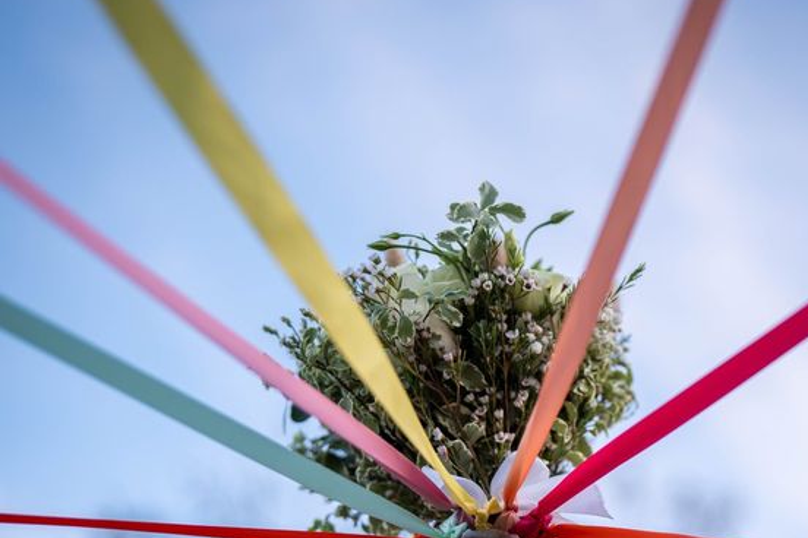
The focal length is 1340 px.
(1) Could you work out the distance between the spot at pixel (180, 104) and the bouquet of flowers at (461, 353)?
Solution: Approximately 39.4 cm
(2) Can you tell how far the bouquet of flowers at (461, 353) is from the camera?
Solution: Approximately 100.0 cm
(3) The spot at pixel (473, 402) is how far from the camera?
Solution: Approximately 100.0 cm
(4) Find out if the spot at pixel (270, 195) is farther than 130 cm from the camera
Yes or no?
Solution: No
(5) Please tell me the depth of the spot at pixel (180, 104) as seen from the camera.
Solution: Approximately 66.7 cm
